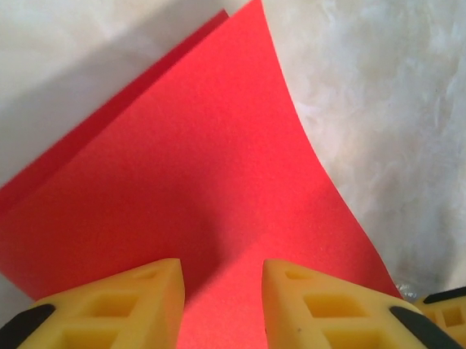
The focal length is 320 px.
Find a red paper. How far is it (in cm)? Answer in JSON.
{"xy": [204, 174], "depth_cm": 9.8}
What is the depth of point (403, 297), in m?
0.163
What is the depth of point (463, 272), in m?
0.200
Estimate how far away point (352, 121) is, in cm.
13.8
